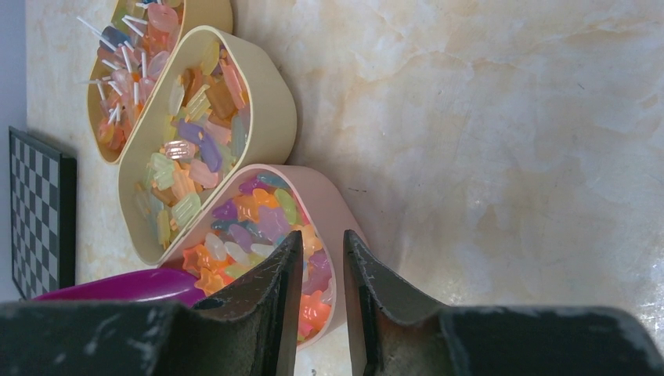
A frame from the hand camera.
Operator: Depth estimate for the spot at x=499, y=70, please. Give it in metres. A rough figure will do.
Robot: 0.15 m
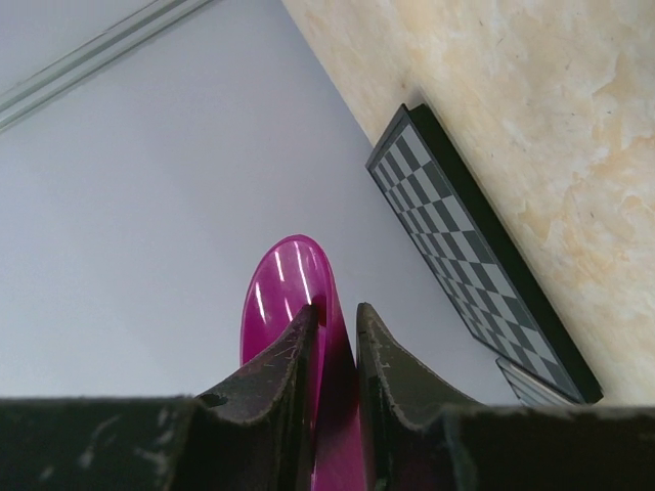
Operator: Depth estimate for the spot at x=596, y=173, please. Give it in metres. A rough figure will do.
Robot: 0.22 m
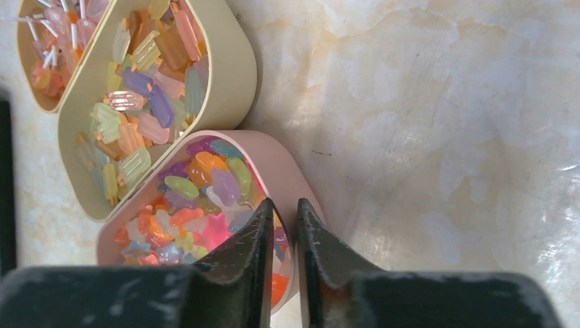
Operator: Depth estimate for the spot at x=110, y=105, please. Give it in metres. A rough figure will do.
Robot: 0.24 m
